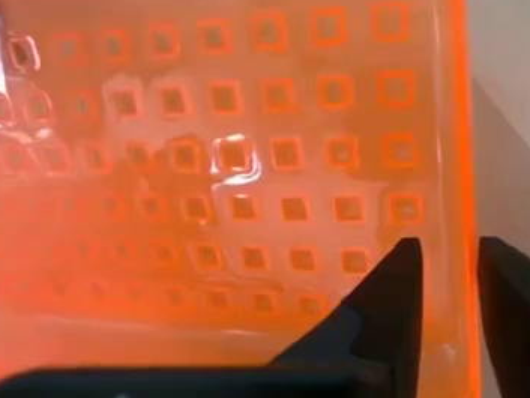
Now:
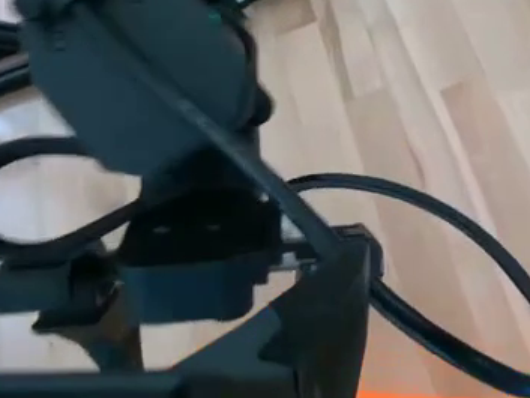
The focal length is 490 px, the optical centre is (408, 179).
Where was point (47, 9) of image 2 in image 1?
moved
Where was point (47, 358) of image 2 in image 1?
out of view
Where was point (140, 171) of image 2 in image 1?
moved
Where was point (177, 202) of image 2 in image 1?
out of view
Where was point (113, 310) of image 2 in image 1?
out of view
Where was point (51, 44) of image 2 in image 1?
moved
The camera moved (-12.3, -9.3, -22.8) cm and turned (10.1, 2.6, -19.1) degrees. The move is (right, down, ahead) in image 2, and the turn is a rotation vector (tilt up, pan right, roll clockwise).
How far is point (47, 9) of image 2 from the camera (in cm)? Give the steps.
Same point in image 1: it moved, so can't triangulate
Depth ≈ 14.9 cm
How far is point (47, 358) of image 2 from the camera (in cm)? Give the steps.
Same point in image 1: out of view, so can't triangulate
Depth ≈ 44.4 cm
